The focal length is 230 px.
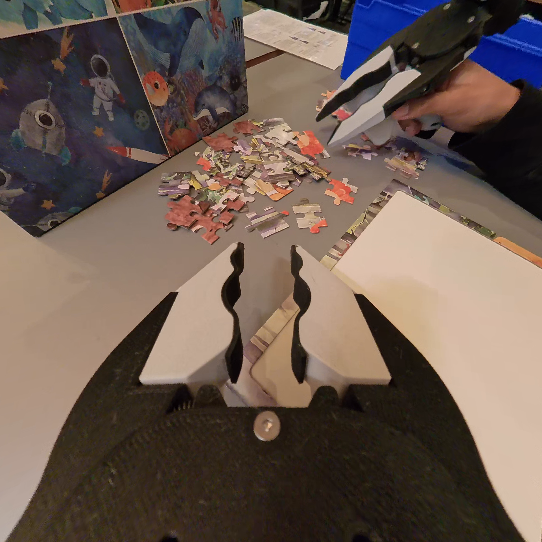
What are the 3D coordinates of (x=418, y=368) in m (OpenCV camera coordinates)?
(0.043, 0.029, 0.067)

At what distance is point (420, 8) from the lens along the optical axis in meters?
0.43

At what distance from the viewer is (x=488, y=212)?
0.27 meters

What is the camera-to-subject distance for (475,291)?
21.3 cm

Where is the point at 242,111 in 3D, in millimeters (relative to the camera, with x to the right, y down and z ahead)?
(-40, -227, 322)

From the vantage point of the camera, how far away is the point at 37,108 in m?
0.16

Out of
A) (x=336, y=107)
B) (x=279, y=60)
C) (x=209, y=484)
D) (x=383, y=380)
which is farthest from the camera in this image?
(x=279, y=60)

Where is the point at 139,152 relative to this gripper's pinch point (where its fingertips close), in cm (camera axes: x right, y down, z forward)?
(-13.4, -10.6, 7.9)

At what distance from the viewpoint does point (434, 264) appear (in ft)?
0.74

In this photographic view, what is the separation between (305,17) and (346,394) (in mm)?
2469

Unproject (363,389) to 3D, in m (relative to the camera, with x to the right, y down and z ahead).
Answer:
(0.025, 0.032, 0.062)

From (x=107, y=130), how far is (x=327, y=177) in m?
0.22

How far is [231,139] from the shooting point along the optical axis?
29.0cm

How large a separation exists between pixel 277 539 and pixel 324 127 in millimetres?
398

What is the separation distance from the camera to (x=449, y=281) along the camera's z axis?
0.709 ft

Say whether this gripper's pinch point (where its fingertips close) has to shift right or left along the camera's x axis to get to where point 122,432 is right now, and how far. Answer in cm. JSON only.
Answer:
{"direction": "left", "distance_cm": 3.4}

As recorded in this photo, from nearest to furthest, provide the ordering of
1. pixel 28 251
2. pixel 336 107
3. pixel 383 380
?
pixel 383 380 < pixel 28 251 < pixel 336 107

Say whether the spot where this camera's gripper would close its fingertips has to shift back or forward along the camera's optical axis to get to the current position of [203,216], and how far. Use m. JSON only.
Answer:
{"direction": "forward", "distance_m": 0.071}

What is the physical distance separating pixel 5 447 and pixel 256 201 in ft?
0.81

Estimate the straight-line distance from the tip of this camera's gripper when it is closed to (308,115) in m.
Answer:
0.30

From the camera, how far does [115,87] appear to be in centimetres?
19.2

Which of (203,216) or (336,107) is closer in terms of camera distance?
(203,216)

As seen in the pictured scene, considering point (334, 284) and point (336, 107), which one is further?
point (336, 107)

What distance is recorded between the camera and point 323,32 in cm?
55.0

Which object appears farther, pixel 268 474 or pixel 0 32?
pixel 0 32

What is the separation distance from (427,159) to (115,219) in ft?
1.29

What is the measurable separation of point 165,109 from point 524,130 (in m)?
0.38
